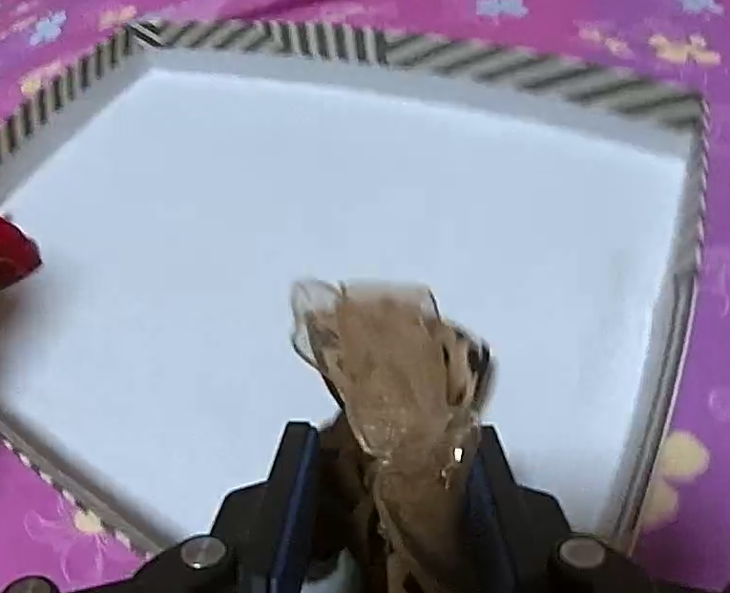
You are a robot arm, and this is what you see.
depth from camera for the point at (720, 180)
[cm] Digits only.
21.4

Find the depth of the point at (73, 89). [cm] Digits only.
31.0

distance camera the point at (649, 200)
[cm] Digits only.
20.8

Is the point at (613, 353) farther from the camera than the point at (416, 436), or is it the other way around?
point at (613, 353)

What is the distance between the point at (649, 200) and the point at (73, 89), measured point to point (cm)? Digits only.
32.1

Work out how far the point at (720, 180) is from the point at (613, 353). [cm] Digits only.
11.1

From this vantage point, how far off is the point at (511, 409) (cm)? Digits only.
16.4

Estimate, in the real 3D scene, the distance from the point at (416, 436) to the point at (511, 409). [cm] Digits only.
5.8

